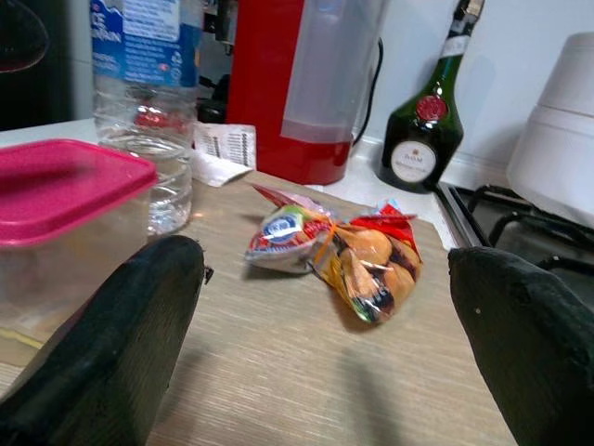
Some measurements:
The snack bag located at 338,250 — depth, in cm?

about 23.1 cm

Is pixel 121,242 less than 11 cm from the camera?

nope

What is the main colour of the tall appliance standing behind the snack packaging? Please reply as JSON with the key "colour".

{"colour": "red"}

Could you tell me how far apart pixel 376,28 and the snack bag located at 338,250 really are, in cm?

about 28.2 cm

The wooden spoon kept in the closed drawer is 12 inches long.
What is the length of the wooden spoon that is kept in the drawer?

The wooden spoon is 12 inches long.

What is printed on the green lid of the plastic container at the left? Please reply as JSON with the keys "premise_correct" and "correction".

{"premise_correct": false, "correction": "The lid of the plastic container at the left is pink, not green, and no print is visible on it."}

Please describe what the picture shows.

The picture shows a kitchen counter with crumpled snack packaging lying between two dark gripper fingers, surrounded by a lidded plastic container, bottles, an appliance and part of a stove.

